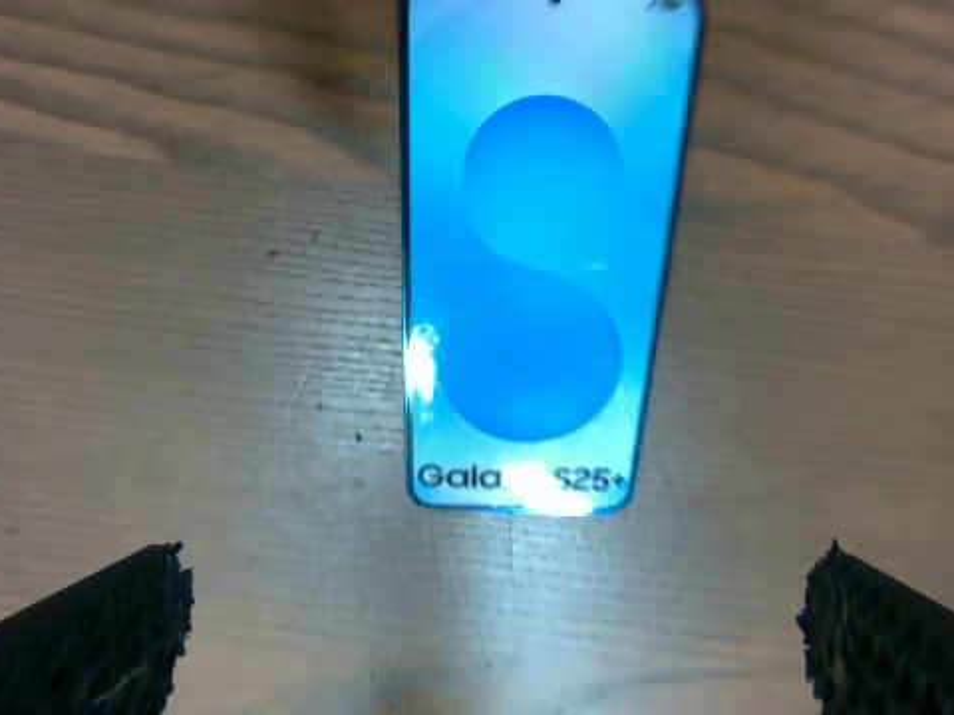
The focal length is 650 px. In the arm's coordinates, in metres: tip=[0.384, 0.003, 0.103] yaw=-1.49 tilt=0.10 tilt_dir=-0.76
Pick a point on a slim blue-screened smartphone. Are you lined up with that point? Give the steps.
Slim blue-screened smartphone: at (547, 86)
Where the gripper would land: (472, 339)
Gap right in the image ≈ 0.019 m
Gap up in the image ≈ 0.070 m
Image right, in the arm's axes = (cos(yaw), sin(yaw)) = (cos(-1.49), sin(-1.49)) = (0.081, -0.997)
Image up, in the arm's axes = (-sin(yaw), cos(yaw)) = (0.997, 0.081)
Move = gap right × image right + gap up × image up = 0.019 × (0.081, -0.997) + 0.070 × (0.997, 0.081) = (0.071, -0.013) m
Goal = tip + move = (0.384, 0.003) + (0.071, -0.013) = (0.455, -0.010) m
Distance to move = √(0.071² + (-0.013)²) = 0.072 m
Lined up (within 0.02 m)? 0.072 ≥ 0.02, so no
